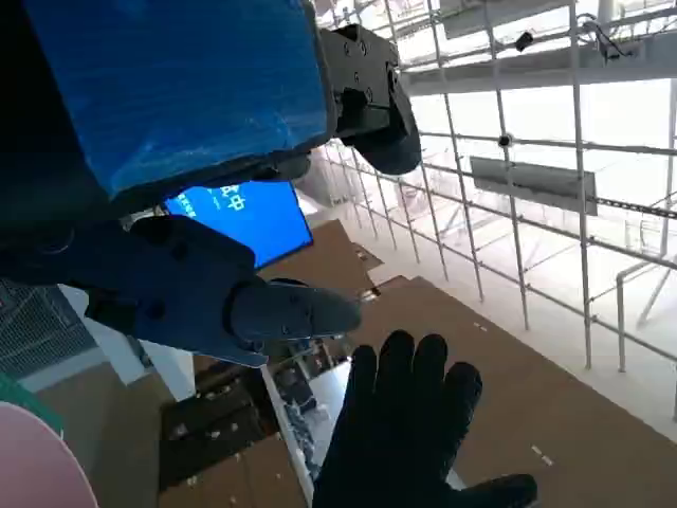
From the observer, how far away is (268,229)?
3.702 ft

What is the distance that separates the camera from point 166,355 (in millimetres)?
1030
